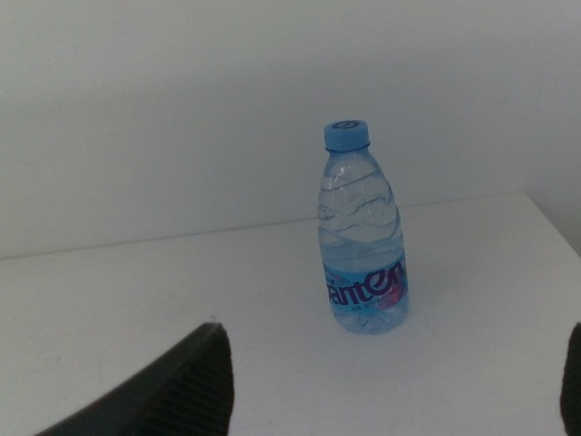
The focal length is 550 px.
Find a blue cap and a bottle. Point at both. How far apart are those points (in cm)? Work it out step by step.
Blue cap: pixel (346, 133), depth ≈ 37.6 cm
Bottle: pixel (360, 223), depth ≈ 39.4 cm
Gap in the image plane ≈ 6.2 cm
Depth gap = 39.4 - 37.6 = 1.8 cm
Distance = √(gap in the image plane² + depth gap²) = √(6.2² + 1.8²) = 6.5 cm
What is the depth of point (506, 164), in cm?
64.5
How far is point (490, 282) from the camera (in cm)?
49.0
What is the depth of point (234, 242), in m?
0.624
